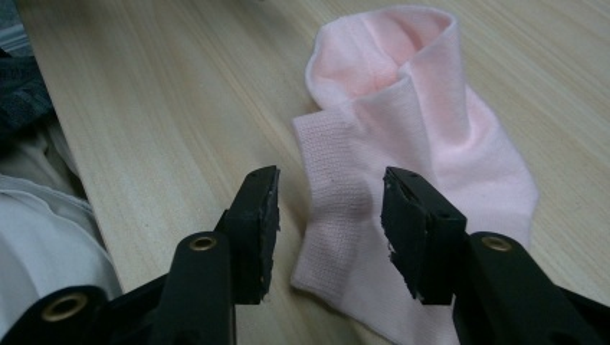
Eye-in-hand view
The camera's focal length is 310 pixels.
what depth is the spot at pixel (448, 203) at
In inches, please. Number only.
2.9
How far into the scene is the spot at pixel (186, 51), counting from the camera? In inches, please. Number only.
6.3
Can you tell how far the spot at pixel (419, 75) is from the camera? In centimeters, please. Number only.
12.4
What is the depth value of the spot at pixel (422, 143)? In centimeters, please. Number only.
11.5
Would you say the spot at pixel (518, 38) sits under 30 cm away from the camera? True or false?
true
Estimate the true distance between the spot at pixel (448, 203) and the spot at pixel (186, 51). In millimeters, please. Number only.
145
